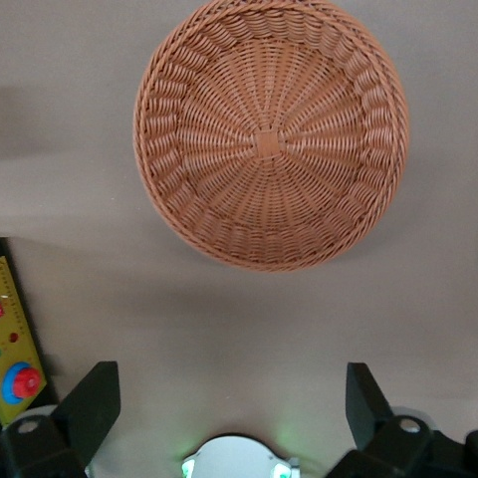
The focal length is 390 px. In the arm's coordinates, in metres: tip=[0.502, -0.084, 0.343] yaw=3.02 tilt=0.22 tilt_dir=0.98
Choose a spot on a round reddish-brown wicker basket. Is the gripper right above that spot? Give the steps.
Round reddish-brown wicker basket: at (272, 119)
Where the gripper would land: (279, 191)
Gap right in the image: about -0.008 m
Gap up in the image: about 0.084 m
Image right, in the arm's axes = (cos(yaw), sin(yaw)) = (cos(3.02), sin(3.02)) = (-0.993, 0.121)
Image up, in the arm's axes = (-sin(yaw), cos(yaw)) = (-0.121, -0.993)
Move = gap right * image right + gap up * image up = -0.008 * (-0.993, 0.121) + 0.084 * (-0.121, -0.993) = (-0.002, -0.084) m
New position = tip + move = (0.502, -0.084) + (-0.002, -0.084) = (0.500, -0.168) m
Length of the move = sqrt((-0.002)^2 + (-0.084)^2) = 0.084 m
Lined up (within 0.02 m)? 0.084 >= 0.02, so no
